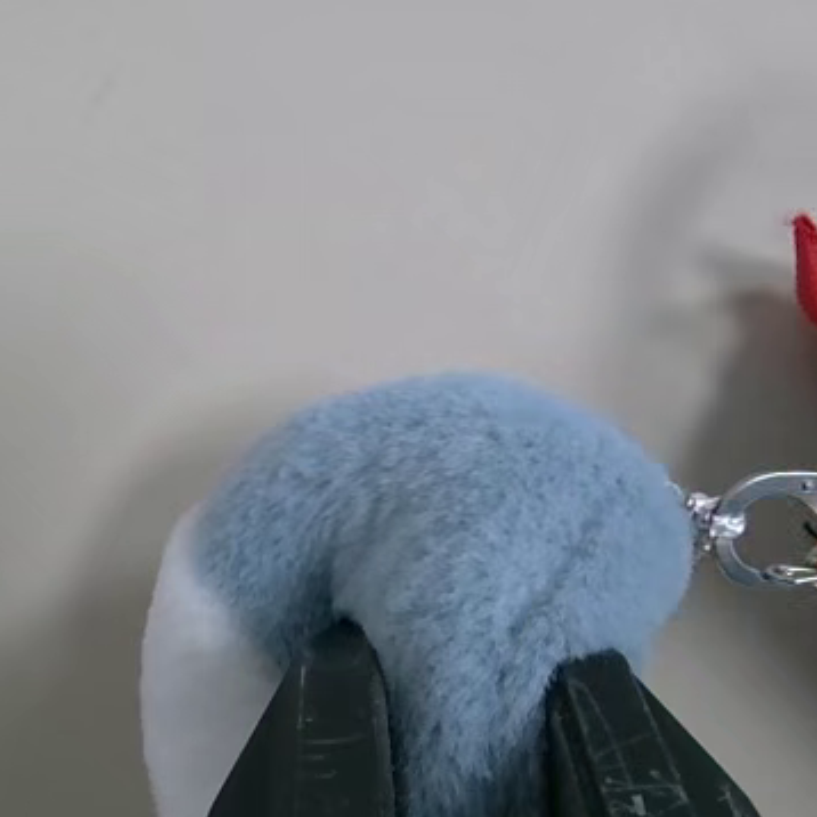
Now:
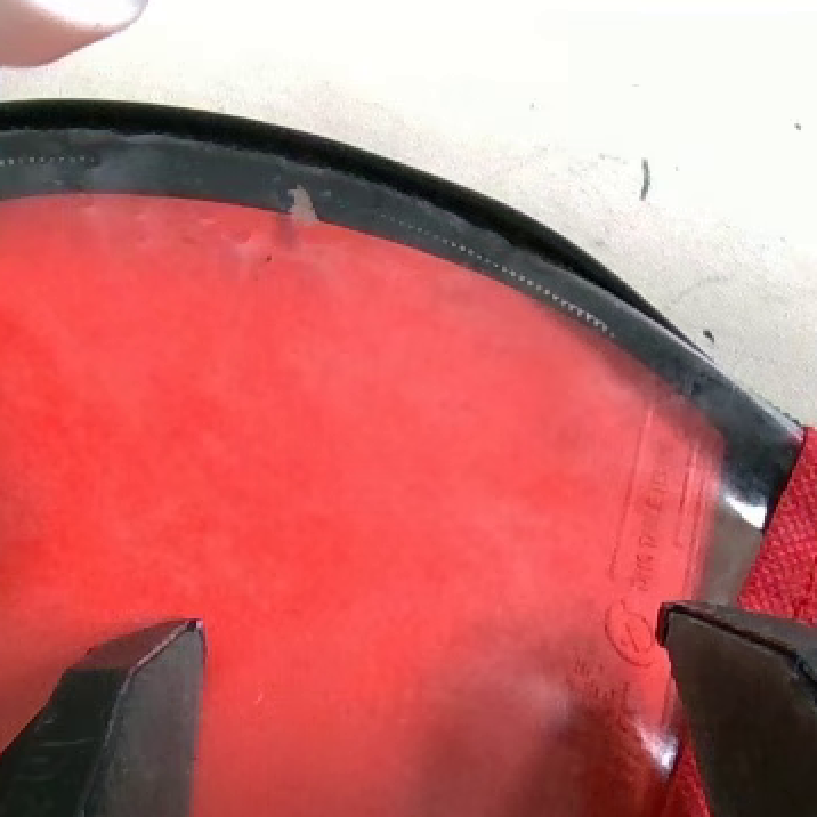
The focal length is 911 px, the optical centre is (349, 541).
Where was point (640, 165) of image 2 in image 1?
out of view
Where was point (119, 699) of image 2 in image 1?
on the gripper
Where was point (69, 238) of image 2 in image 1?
out of view
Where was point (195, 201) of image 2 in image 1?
out of view
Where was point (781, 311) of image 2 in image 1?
out of view
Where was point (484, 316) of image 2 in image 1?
out of view
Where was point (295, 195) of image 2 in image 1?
out of view
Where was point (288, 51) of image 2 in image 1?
out of view
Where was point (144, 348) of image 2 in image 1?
out of view
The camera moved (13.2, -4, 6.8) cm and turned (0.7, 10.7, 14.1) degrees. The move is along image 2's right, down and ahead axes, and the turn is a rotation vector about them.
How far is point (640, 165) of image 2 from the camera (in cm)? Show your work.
In image 1: out of view, so can't triangulate
Estimated depth ≈ 19.1 cm
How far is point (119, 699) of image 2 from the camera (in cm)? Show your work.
In image 1: it moves with the camera, so can't triangulate
Estimated depth ≈ 8.1 cm
